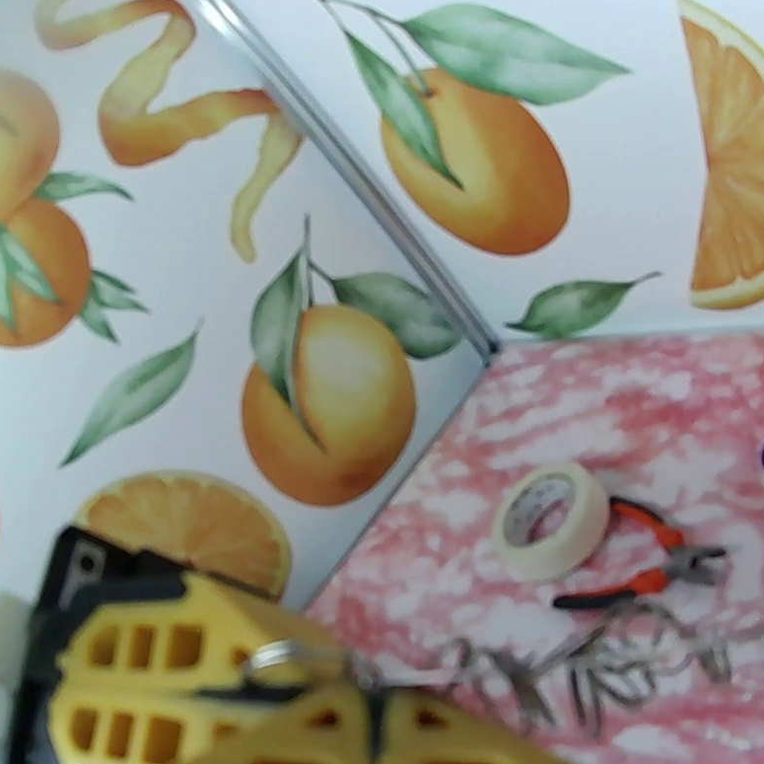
Input: Would the centre of the photo get closer to the beige tape roll if the beige tape roll were nudged slightly leftward?
Options: no | yes
Output: yes
Input: Would the beige tape roll have to move leftward in the picture to reach its centre?
Options: yes | no
Output: yes
